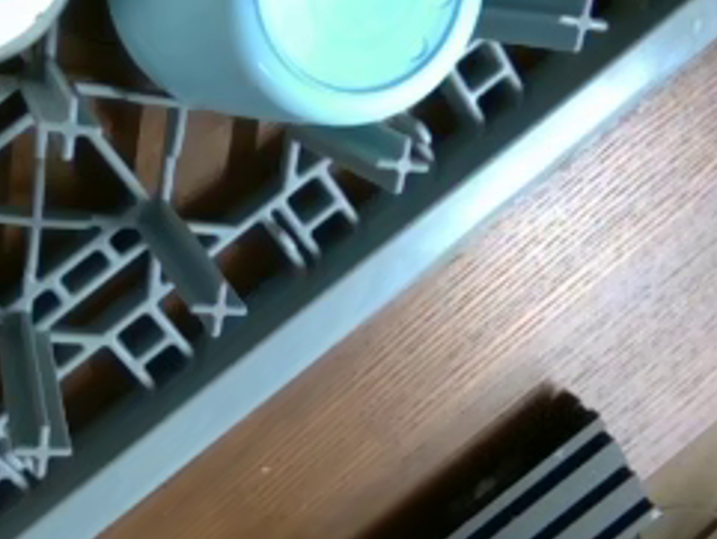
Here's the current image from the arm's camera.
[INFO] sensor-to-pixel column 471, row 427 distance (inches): 14.9
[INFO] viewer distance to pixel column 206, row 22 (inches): 7.6
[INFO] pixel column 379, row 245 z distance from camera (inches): 11.9
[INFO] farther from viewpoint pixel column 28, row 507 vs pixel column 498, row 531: pixel column 498, row 531
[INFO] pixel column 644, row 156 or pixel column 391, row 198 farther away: pixel column 644, row 156
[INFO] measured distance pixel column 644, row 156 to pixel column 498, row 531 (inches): 5.9
